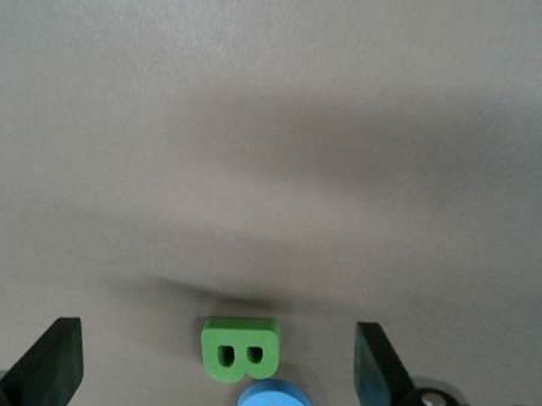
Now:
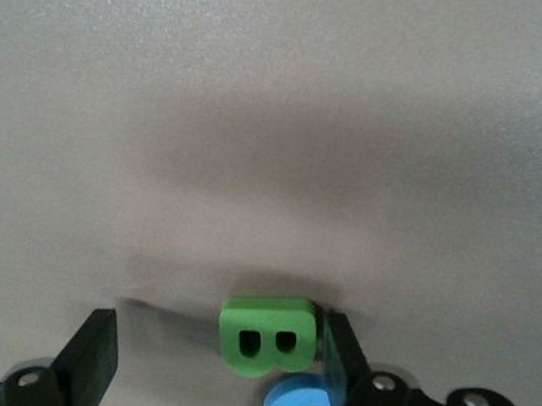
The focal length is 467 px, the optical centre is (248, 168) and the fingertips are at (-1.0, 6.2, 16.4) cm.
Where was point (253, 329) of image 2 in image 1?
[228, 344]
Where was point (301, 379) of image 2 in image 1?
[268, 383]
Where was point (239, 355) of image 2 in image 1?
[217, 364]
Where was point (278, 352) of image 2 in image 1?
[249, 363]
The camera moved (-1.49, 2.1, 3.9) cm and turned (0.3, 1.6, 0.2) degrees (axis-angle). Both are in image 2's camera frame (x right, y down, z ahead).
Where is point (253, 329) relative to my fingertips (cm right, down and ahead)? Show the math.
Same point in image 1: (228, 344)
Lens distortion: small
Corrected for the turn = (228, 344) rotated by (-0.3, -1.6, -0.2) degrees = (215, 347)
Disparity in x = 215 - 253 = -38 px
Pixels from centre = 215 - 248 = -33 px
Depth = (focal length * move right - pixels from centre * move ahead) / disparity = (467 * (-1.49) - (-33) * 3.9) / (-38) = (-695.83 - (-128.7)) / (-38) = -567.13 / (-38) = 14.9 cm
Right of the camera = (x - centre x) * depth / focal length = (253 - 248) * 14.9 / 467 = 0.2 cm
Down from the camera = (y - centre y) * depth / focal length = (329 - 168) * 14.9 / 467 = 5.1 cm
From the fingertips = (right, down, depth) - fingertips = (0.2, 5.1, 14.9) - (-1.0, 6.2, 16.4) = (1.2, -1.1, -1.5) cm
Would closing now pinch that exact spot? maybe
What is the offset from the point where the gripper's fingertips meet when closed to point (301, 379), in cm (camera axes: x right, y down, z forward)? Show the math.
Same point in image 1: (268, 383)
Lens distortion: small
Corrected for the turn = (268, 383) rotated by (-0.3, -1.6, -0.2) degrees = (256, 386)
Disparity in x = 256 - 301 = -45 px
Pixels from centre = 256 - 248 = 8 px
Depth = (focal length * move right - pixels from centre * move ahead) / disparity = (467 * (-1.49) - 8 * 3.9) / (-45) = (-695.83 - 31.2) / (-45) = -727.03 / (-45) = 16.2 cm
Right of the camera = (x - centre x) * depth / focal length = (301 - 248) * 16.2 / 467 = 1.8 cm
Down from the camera = (y - centre y) * depth / focal length = (379 - 168) * 16.2 / 467 = 7.3 cm
From the fingertips = (right, down, depth) - fingertips = (1.8, 7.3, 16.2) - (-1.0, 6.2, 16.4) = (2.8, 1.1, -0.2) cm
Would closing now pinch that exact spot? maybe
